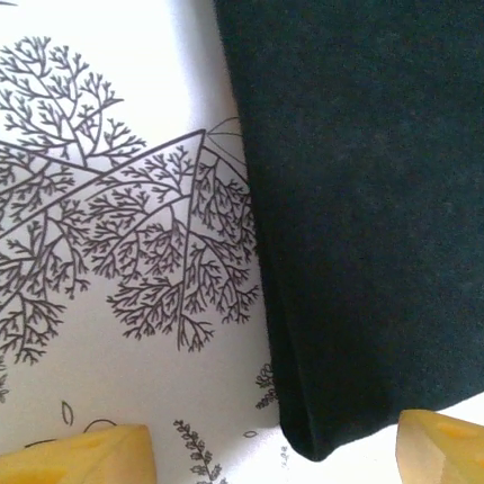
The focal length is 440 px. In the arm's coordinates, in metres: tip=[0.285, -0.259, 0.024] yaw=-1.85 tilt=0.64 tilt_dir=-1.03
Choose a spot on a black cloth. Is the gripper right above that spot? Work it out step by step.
Black cloth: pixel (433, 152)
Spot straight below the gripper: (253, 417)
Offset right in the image ≈ 0.047 m
Offset up in the image ≈ 0.064 m
Image right, in the arm's axes = (cos(yaw), sin(yaw)) = (cos(-1.85), sin(-1.85)) = (-0.276, -0.961)
Image up, in the arm's axes = (-sin(yaw), cos(yaw)) = (0.961, -0.276)
Move = offset right × image right + offset up × image up = 0.047 × (-0.276, -0.961) + 0.064 × (0.961, -0.276) = (0.049, -0.063) m
New position = tip + move = (0.285, -0.259) + (0.049, -0.063) = (0.334, -0.322) m
Length of the move = √(0.049² + (-0.063)²) = 0.080 m
Lined up (within 0.02 m)? 0.080 ≥ 0.02, so no
